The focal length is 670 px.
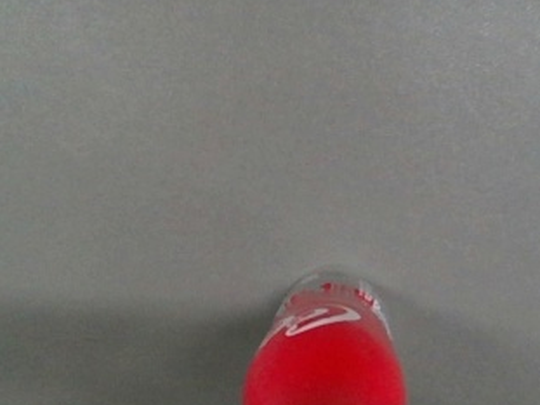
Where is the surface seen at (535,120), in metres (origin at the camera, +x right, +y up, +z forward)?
(0.121, 0.037, 0.297)

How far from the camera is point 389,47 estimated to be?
0.992 feet

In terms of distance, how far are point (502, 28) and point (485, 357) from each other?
151 mm

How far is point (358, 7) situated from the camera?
0.303m

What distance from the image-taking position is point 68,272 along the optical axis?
0.322m

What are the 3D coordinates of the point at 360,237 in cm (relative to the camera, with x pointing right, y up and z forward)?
(4.2, -1.6, 30.8)

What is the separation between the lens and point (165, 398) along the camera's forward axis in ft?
1.053

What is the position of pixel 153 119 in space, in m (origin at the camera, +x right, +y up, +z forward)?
(-0.054, 0.039, 0.314)

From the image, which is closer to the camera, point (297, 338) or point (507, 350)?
point (297, 338)

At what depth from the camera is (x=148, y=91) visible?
31.4 cm

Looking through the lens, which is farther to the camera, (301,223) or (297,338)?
(301,223)

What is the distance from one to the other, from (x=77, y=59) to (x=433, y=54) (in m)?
0.164

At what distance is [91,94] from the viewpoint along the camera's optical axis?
31.7 centimetres

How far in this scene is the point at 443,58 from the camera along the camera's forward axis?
11.82 inches

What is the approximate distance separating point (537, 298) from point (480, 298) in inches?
1.04

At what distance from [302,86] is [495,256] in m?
0.118

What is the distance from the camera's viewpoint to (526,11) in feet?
0.969

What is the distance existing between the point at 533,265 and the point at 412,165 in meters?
0.072

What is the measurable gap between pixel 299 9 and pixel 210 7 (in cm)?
4.1

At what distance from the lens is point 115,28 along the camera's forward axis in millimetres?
314
